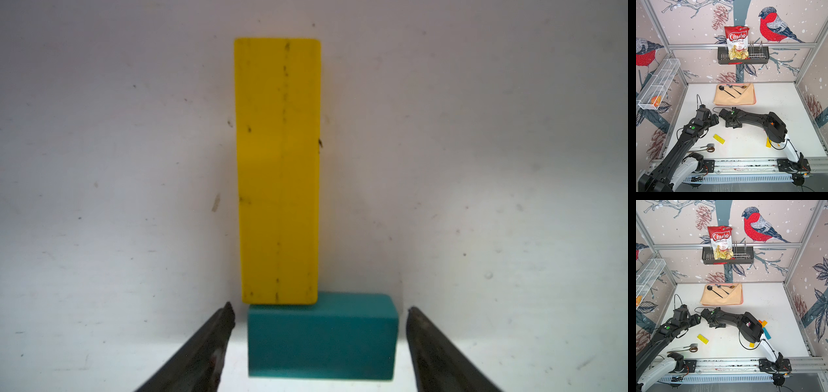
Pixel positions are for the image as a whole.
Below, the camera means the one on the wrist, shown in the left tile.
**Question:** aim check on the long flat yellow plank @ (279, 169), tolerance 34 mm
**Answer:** No.

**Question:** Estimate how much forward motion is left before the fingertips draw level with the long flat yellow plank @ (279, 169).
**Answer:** 1.1 cm.

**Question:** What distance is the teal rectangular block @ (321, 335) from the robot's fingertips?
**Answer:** 0.9 cm.

